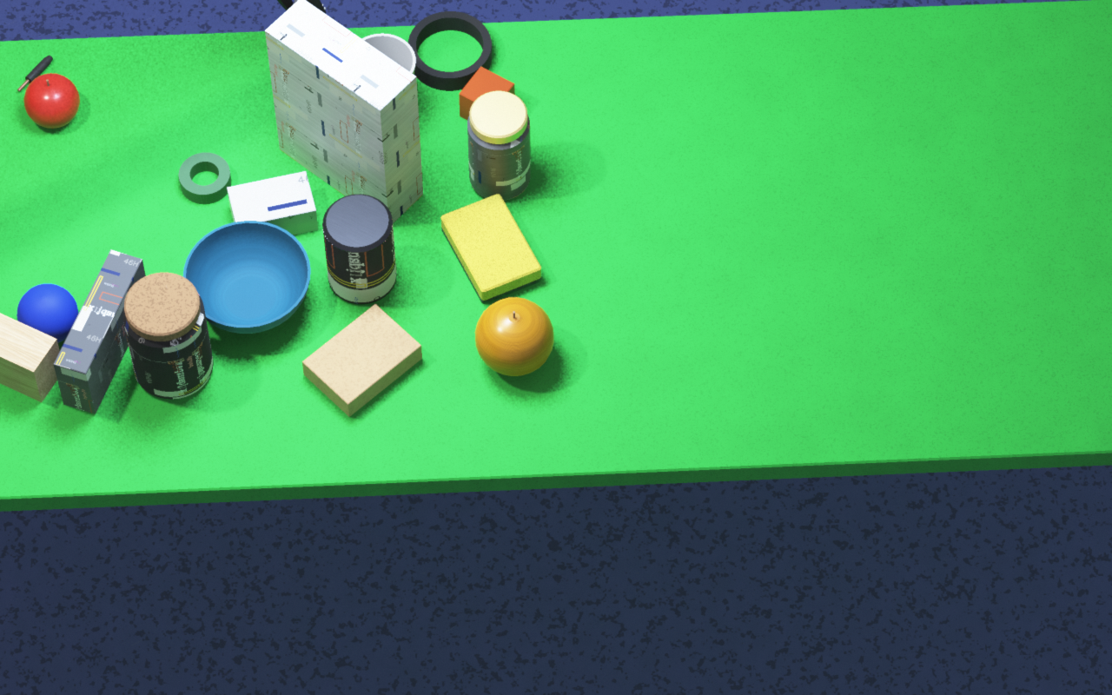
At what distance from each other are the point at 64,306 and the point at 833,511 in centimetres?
115.2

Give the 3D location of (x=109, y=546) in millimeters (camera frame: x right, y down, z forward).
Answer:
(-567, 253, 4037)

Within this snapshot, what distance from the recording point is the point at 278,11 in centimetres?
448.3

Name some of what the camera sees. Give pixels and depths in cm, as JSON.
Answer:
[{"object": "sponge", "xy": [491, 248], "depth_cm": 343.2}, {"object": "jar", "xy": [499, 145], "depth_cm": 340.7}]

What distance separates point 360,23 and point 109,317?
4.079 feet

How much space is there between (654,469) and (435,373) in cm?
25.8

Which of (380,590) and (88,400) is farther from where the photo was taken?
(380,590)

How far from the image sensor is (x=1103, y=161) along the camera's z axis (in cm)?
352.7

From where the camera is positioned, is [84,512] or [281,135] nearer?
[281,135]

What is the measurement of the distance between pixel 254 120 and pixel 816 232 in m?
0.64

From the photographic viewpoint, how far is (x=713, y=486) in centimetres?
408.6

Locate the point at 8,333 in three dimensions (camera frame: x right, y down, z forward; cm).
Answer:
(-57.3, -1.5, 333.3)

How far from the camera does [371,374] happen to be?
3.35 meters

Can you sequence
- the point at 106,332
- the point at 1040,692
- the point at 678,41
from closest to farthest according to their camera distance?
the point at 106,332 < the point at 678,41 < the point at 1040,692

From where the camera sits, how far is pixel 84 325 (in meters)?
3.31

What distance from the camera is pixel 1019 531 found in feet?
13.29

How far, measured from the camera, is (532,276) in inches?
134.86

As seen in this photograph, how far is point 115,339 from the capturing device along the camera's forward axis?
3348 millimetres
